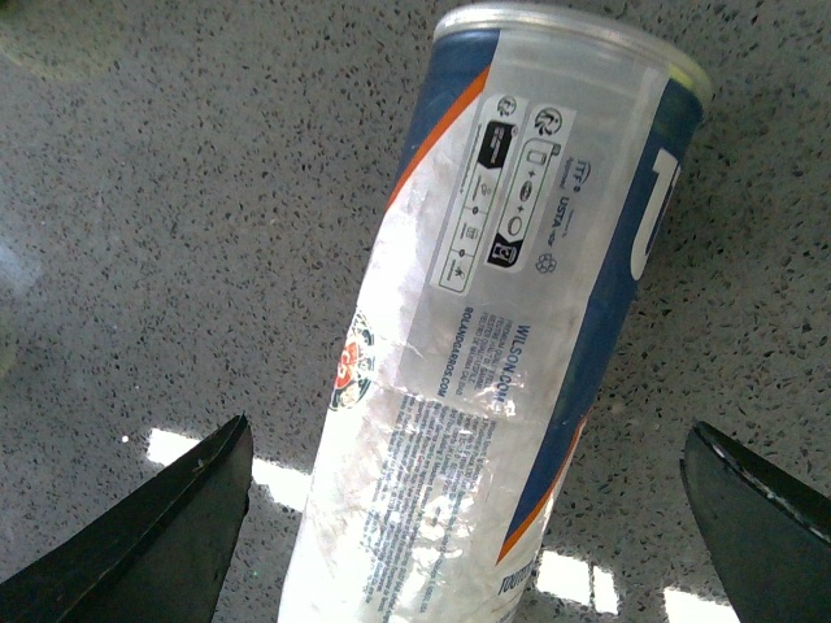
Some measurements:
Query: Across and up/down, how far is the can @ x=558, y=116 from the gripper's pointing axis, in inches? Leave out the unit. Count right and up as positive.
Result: 0.8, 2.1
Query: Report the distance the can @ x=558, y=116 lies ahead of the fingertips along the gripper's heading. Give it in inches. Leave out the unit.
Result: 1.4
